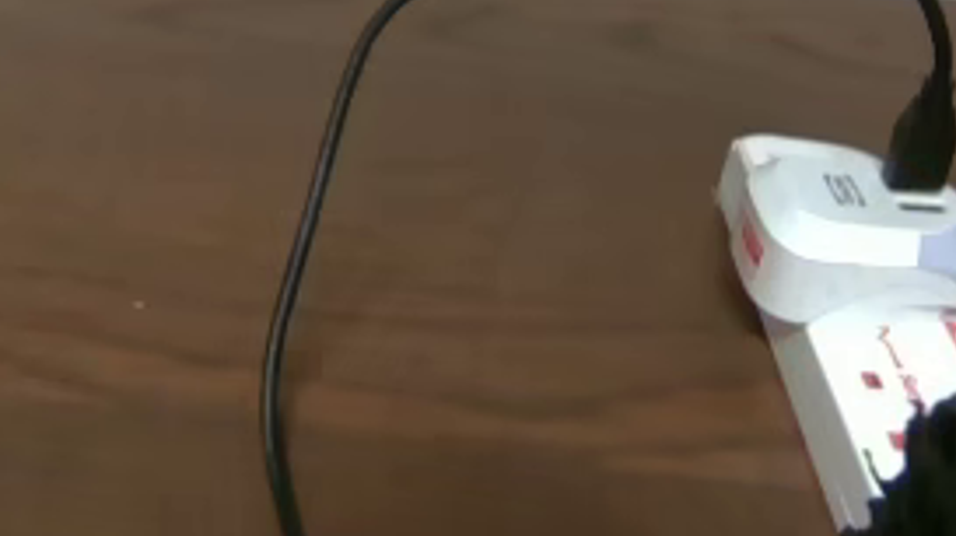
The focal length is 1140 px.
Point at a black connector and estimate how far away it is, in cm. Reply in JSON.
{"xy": [926, 134], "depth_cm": 32.8}
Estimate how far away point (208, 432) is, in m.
0.317
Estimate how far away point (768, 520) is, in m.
0.300
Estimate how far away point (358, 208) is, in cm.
41.1
